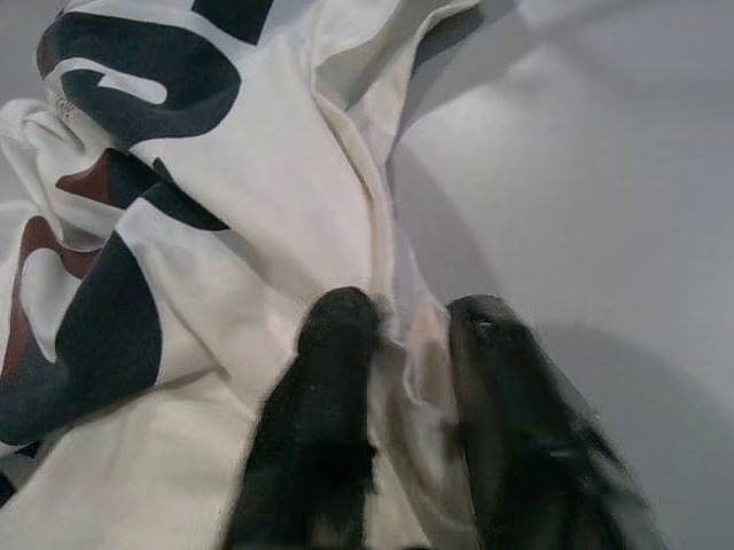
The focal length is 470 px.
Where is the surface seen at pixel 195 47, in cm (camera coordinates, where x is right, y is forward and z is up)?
(-6.7, 17.5, 8.8)

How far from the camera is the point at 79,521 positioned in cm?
13.3

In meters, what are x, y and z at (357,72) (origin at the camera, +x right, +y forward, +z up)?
(-0.005, 0.167, 0.074)

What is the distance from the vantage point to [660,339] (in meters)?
0.113

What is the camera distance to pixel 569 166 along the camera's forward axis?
0.138 m

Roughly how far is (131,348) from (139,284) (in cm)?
1.8

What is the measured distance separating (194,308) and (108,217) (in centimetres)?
6.7

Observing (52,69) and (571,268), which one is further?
(52,69)

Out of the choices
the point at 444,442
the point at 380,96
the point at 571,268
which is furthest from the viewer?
the point at 380,96

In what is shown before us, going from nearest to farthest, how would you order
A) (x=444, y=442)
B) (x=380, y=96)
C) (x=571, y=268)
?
(x=444, y=442) → (x=571, y=268) → (x=380, y=96)

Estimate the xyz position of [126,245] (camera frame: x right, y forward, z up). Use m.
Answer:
(-0.072, 0.136, 0.010)

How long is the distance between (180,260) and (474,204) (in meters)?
0.090

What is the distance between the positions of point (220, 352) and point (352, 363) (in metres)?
0.071

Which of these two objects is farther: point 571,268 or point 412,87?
point 412,87

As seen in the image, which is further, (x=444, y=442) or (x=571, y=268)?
(x=571, y=268)

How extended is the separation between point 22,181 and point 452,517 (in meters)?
0.202

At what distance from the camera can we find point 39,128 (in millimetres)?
210

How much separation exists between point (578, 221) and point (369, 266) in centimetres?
6.0

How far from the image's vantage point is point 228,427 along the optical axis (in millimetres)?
130

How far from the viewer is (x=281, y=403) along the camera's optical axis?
6.8 centimetres

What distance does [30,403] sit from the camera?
13.3cm

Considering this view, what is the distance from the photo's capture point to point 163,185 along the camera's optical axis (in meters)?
0.149

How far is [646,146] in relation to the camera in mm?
131
